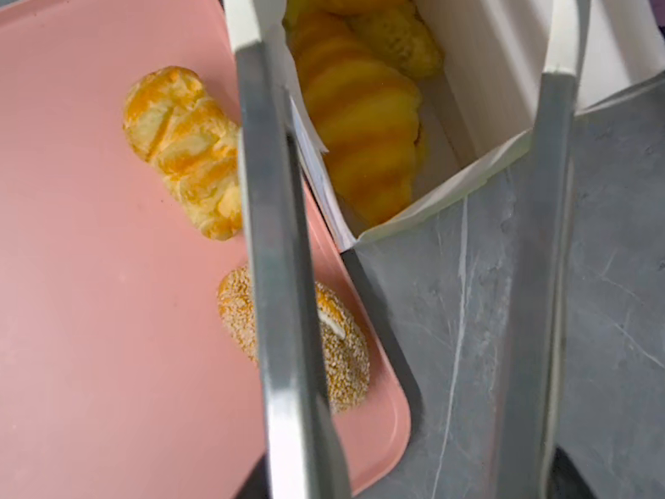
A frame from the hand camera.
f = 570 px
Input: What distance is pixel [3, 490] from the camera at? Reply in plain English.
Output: Depth: 407mm.
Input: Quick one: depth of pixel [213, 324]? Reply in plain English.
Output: Pixel [213, 324] sits about 415mm away.
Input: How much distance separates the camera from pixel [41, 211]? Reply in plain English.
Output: Around 413mm.
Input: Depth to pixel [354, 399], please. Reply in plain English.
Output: It's roughly 390mm from the lens.
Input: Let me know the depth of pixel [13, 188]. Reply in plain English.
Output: Somewhere near 413mm.
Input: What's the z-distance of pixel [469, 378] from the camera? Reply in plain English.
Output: I'd estimate 427mm.
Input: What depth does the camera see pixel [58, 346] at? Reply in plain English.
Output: That's 411mm.
